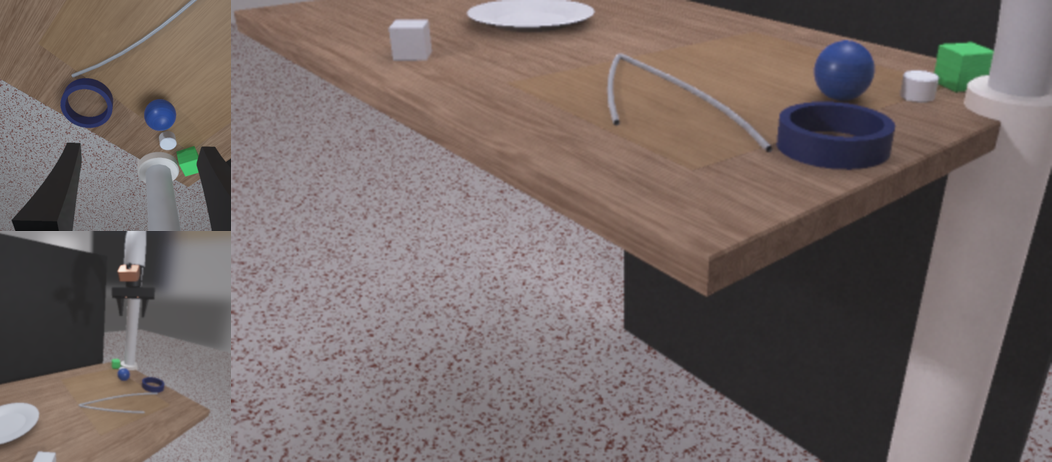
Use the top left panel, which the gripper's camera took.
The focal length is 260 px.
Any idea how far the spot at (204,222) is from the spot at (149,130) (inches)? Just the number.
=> 80
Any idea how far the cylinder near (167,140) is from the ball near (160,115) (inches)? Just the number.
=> 4
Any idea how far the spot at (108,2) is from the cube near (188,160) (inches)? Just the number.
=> 13
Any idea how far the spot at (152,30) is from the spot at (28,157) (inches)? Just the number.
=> 64
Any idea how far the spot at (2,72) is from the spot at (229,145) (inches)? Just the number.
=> 18
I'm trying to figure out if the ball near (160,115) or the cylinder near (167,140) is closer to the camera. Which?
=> ball
